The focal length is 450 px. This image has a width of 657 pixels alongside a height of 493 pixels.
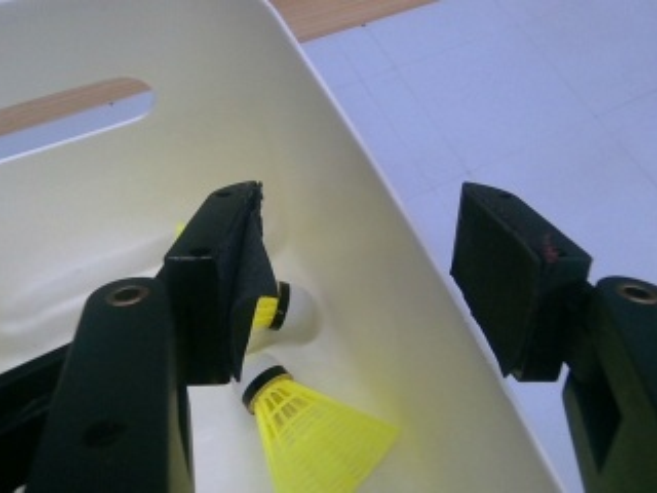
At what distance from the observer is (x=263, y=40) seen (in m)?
0.160

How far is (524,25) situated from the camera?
367 millimetres

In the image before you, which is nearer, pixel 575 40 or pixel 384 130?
pixel 384 130

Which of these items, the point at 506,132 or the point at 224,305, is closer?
the point at 224,305

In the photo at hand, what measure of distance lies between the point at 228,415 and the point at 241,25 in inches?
7.23

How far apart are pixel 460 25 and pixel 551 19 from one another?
0.269ft

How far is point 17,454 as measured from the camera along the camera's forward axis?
0.066 meters

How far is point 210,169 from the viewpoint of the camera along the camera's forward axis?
239mm

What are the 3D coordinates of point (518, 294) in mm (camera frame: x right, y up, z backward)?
(37, -9, -85)

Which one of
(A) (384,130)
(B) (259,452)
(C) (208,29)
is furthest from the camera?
(A) (384,130)

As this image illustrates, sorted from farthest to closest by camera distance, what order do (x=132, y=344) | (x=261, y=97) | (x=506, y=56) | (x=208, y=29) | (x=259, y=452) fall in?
(x=506, y=56) > (x=259, y=452) > (x=261, y=97) > (x=208, y=29) > (x=132, y=344)

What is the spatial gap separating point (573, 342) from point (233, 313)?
64mm

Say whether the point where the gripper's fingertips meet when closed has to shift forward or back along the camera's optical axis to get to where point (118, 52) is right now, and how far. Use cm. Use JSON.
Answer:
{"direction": "forward", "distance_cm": 6.0}

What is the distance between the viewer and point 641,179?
31.4 centimetres

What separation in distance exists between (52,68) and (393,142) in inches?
8.24

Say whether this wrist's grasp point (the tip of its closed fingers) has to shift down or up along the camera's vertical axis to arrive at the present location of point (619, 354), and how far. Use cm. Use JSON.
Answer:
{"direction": "down", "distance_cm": 2.0}

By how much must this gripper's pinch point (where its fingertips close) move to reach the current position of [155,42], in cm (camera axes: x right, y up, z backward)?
(-7.3, 7.3, -6.2)

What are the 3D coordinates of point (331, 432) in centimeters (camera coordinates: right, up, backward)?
(0.1, -8.5, -20.3)

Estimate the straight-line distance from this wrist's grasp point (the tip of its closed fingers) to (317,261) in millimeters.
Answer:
144

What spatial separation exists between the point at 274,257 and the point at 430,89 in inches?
7.05

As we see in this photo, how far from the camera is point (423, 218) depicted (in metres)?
0.291

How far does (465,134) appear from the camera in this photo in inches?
12.58

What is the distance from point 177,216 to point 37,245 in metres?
0.071

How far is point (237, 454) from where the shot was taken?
225 millimetres

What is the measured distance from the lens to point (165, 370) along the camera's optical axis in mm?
60

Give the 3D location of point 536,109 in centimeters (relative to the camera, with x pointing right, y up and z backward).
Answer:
(15.8, 10.3, -33.3)

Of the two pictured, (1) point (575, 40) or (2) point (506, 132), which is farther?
(1) point (575, 40)
